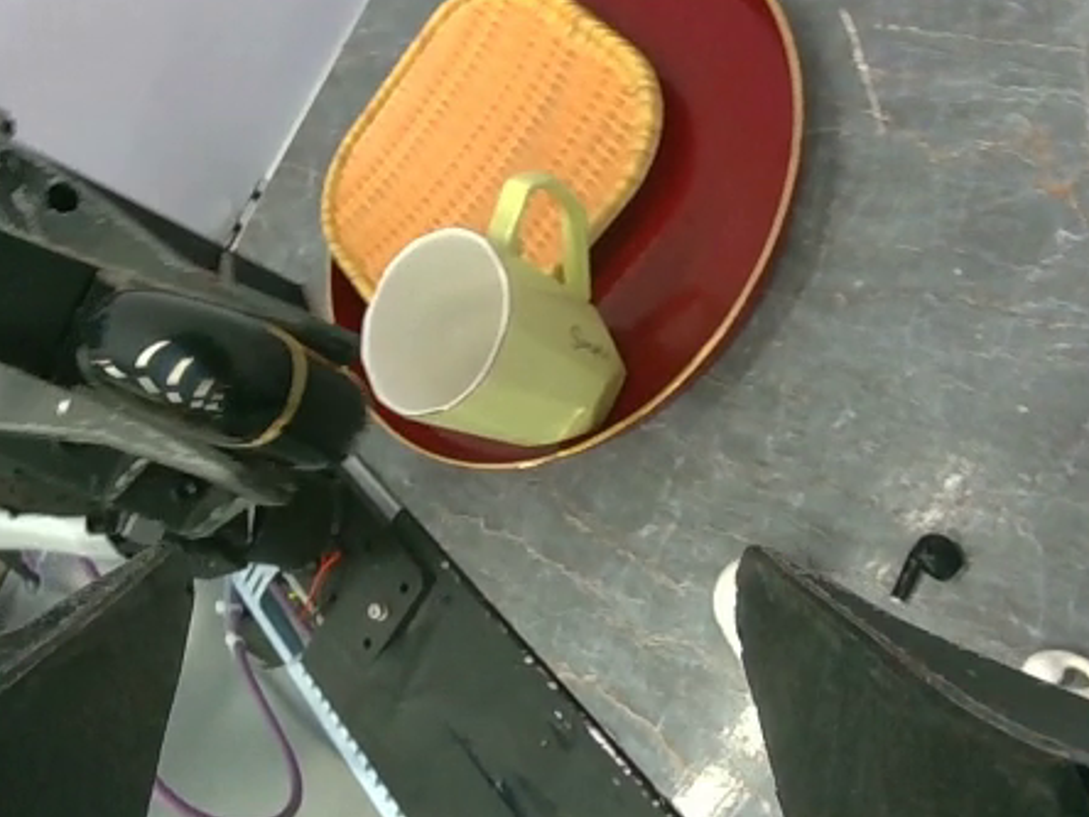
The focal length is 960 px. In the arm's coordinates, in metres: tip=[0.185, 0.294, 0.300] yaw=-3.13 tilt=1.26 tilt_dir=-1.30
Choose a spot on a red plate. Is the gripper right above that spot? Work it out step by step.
Red plate: pixel (683, 261)
Going straight down, the gripper lands at: (941, 664)
Gap right in the picture ~ -0.088 m
Gap up in the picture ~ 0.196 m
Picture right, in the arm's axes = (cos(yaw), sin(yaw)) = (cos(-3.13), sin(-3.13)) = (-1.000, -0.012)
Picture up, in the arm's axes = (-sin(yaw), cos(yaw)) = (0.012, -1.000)
Move = gap right * picture right + gap up * picture up = -0.088 * (-1.000, -0.012) + 0.196 * (0.012, -1.000) = (0.090, -0.195) m
Goal = tip + move = (0.185, 0.294) + (0.090, -0.195) = (0.275, 0.099) m
Length of the move = sqrt(0.090**2 + (-0.195)**2) = 0.215 m
Lined up (within 0.02 m)? 0.215 >= 0.02, so no
